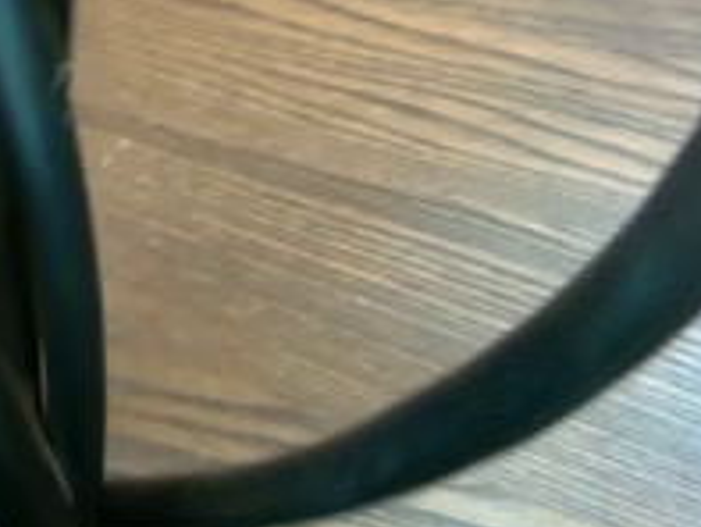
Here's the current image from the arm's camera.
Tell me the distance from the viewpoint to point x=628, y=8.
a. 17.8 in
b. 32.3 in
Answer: a
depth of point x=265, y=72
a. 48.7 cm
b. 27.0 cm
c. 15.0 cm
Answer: a
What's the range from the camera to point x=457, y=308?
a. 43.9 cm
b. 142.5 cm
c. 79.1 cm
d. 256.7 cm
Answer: a
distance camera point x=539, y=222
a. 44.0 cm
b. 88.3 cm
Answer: a
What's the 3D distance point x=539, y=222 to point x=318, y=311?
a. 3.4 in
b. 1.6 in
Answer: a
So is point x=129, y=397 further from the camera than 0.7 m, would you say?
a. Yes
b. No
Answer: b
